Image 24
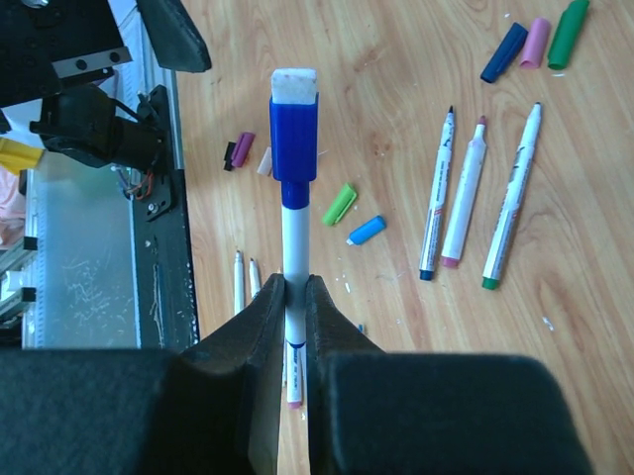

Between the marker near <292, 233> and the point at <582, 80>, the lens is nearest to the marker near <292, 233>.
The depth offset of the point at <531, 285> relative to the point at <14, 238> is -85.4 centimeters.
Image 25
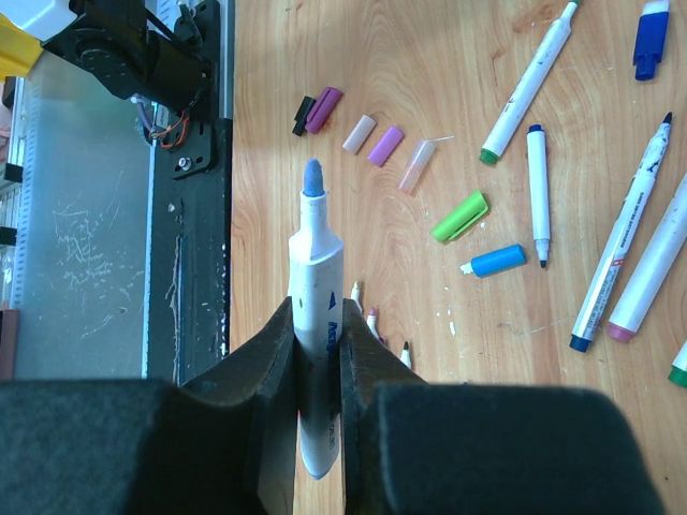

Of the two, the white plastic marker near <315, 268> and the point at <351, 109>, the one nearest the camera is the white plastic marker near <315, 268>.
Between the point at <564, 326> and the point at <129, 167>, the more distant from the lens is the point at <129, 167>.
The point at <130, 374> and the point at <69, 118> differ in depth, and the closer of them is the point at <130, 374>.
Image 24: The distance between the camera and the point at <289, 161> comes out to 10.7 centimeters.
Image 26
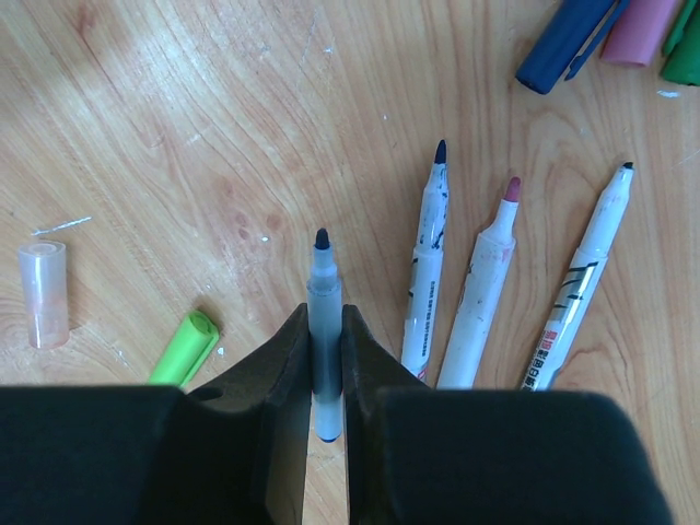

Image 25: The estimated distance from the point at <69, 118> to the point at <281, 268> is 51.0 centimeters.
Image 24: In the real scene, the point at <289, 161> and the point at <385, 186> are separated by 23.1 centimeters, point to point.
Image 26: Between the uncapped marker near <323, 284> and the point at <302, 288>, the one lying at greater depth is the point at <302, 288>.
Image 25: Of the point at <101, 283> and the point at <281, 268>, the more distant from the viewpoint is the point at <101, 283>.
